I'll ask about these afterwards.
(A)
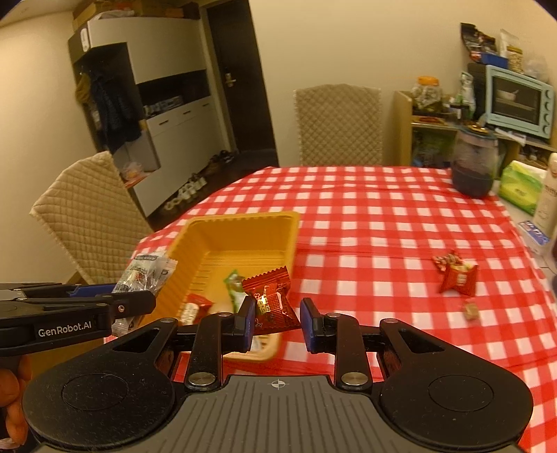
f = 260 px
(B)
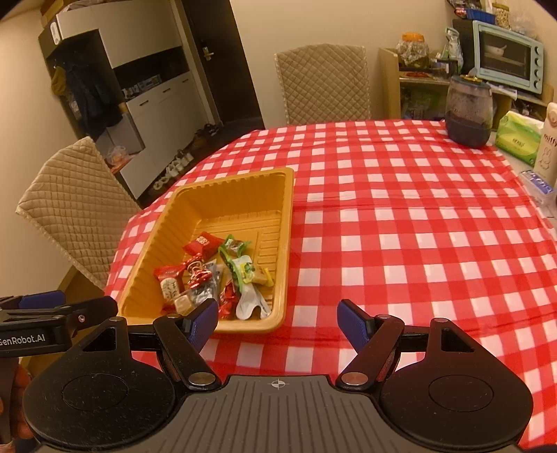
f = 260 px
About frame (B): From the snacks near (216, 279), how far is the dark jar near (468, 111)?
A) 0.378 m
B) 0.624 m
B
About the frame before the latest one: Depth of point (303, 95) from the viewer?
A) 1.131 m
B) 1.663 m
A
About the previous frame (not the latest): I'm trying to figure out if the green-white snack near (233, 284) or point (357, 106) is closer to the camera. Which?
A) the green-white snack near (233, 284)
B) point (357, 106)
A
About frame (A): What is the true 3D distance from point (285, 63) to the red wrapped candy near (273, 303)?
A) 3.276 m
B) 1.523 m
B
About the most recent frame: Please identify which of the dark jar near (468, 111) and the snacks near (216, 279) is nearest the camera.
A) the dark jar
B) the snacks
B
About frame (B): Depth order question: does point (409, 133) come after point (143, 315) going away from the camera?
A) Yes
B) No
A
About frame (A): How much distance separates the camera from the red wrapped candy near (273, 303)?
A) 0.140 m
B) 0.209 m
A
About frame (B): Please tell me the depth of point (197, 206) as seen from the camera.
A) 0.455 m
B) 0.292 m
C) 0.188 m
A
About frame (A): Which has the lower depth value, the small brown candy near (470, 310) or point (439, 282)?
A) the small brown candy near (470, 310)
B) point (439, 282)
A
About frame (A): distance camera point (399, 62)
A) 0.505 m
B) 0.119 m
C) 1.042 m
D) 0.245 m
C
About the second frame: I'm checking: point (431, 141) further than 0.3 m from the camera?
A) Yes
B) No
A
